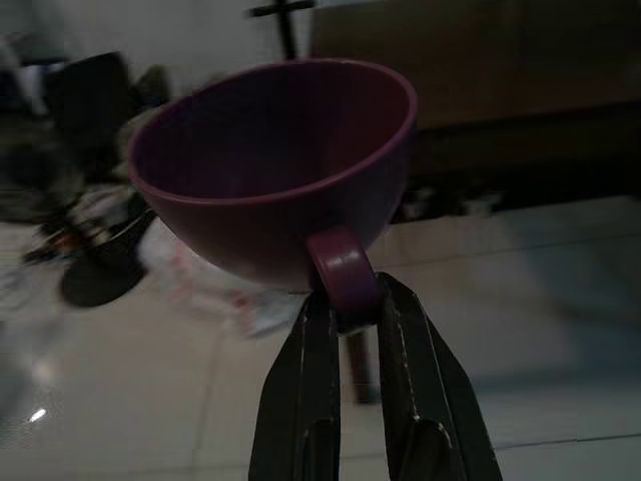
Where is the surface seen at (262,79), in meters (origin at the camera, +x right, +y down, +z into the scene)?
(-0.024, -0.062, 0.158)

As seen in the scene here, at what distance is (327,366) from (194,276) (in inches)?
39.48

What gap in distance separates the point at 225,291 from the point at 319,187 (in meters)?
0.981

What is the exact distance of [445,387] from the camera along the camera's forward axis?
0.072m

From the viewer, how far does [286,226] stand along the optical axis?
10.3 centimetres

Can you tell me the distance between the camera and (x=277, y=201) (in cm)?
9.3

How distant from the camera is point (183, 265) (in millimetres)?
1023

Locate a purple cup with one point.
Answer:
[275, 170]

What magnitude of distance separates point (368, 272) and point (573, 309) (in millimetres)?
998

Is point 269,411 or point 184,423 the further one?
point 184,423

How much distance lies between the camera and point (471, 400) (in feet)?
0.232

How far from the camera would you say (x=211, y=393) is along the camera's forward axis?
3.272 ft

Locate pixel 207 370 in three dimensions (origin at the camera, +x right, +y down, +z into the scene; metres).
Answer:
(-0.298, 0.332, 1.045)

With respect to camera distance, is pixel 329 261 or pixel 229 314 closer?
pixel 329 261

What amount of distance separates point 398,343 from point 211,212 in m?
0.053

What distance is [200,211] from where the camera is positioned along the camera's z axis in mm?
98

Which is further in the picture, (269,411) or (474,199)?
(474,199)

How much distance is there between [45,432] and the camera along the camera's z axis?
983mm
